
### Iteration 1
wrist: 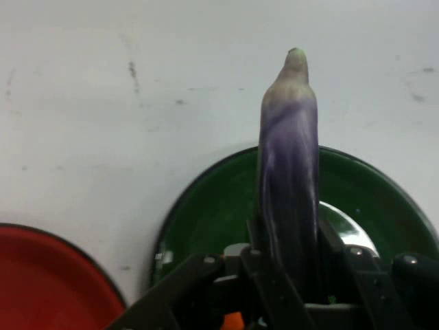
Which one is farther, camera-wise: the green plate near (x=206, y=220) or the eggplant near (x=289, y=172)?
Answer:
the green plate
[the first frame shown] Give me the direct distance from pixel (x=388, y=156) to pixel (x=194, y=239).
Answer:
7.7 inches

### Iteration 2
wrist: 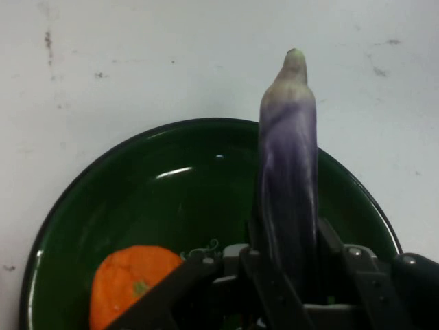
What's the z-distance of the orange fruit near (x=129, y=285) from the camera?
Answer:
8.5 inches
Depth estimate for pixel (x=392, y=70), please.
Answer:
14.1 inches
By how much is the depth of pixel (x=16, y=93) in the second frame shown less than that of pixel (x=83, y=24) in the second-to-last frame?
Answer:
4.1 inches
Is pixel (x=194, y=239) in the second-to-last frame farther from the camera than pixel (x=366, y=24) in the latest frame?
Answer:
no
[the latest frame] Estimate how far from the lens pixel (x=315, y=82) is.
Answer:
13.7 inches
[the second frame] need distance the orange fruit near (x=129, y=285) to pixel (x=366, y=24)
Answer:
12.2 inches
